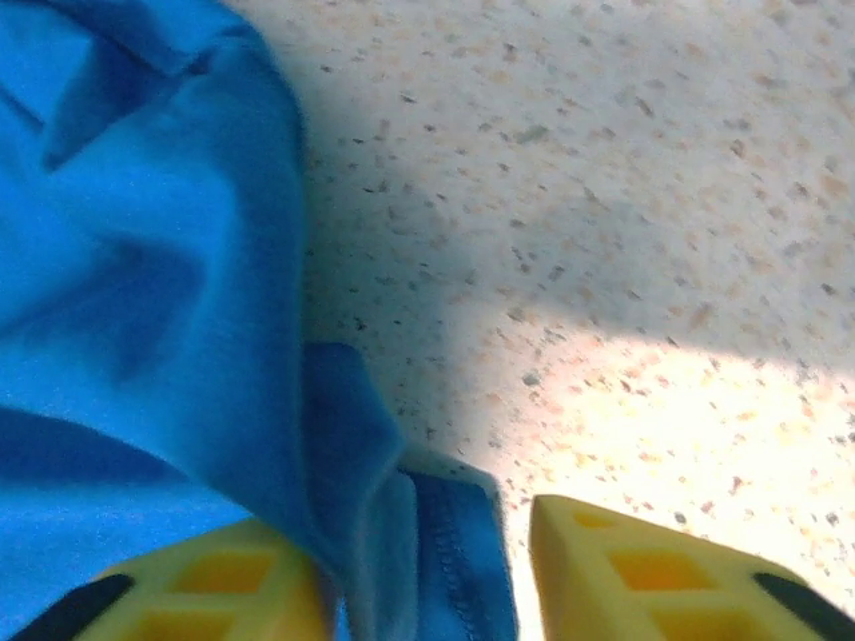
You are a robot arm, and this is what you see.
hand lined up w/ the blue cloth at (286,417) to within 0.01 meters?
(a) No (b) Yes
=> a
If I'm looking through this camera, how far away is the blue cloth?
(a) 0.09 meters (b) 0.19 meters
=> a
